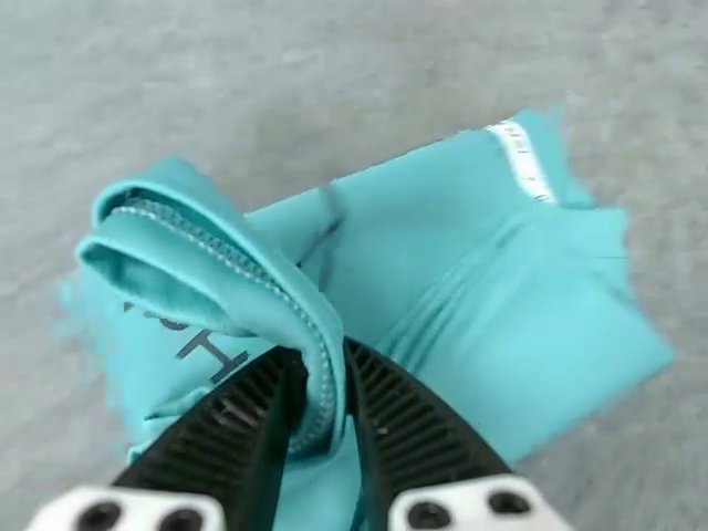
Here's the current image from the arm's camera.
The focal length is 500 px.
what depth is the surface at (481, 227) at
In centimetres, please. Estimated at 19.7 cm.
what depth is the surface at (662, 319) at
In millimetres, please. Looks like 238 mm.
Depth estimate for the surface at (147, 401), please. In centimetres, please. 17.1 cm, roughly.
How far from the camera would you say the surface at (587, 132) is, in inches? Roughly 9.8 in from the viewpoint.
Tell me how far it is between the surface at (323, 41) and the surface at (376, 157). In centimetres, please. Looks like 6.0 cm.
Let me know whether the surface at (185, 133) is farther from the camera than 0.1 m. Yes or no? Yes.
